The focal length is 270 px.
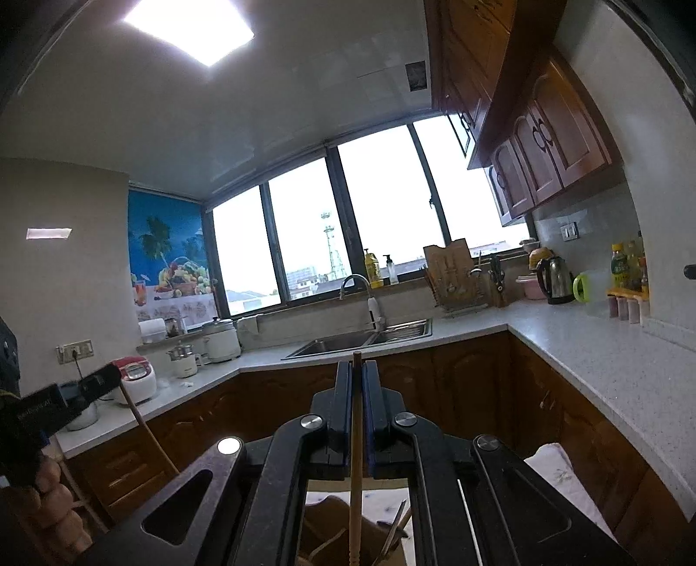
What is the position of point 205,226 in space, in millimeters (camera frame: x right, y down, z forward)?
(-1244, -613, 1963)

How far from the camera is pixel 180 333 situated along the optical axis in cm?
145.3

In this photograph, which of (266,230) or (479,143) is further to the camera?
(266,230)

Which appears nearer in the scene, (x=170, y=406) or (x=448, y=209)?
(x=170, y=406)

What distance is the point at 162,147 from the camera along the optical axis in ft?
3.674

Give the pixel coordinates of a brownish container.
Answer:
(344,527)

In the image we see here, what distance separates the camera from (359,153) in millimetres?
1651

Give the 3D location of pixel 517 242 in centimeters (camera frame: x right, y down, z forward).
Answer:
(102.9, -35.1, 141.3)

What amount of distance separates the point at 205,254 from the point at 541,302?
2.317 m

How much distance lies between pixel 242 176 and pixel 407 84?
140.0 cm

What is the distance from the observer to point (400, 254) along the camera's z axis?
5.360 ft

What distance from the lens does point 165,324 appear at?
4.574 ft

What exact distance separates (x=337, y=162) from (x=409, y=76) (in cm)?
78.5

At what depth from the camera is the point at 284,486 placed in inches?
1.99

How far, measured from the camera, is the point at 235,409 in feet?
4.038

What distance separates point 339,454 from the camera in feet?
0.226

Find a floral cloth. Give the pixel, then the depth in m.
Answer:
(553, 466), 0.279 m

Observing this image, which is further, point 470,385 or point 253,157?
point 253,157

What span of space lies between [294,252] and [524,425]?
5.574ft

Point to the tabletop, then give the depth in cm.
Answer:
(579,348), 46.3 cm
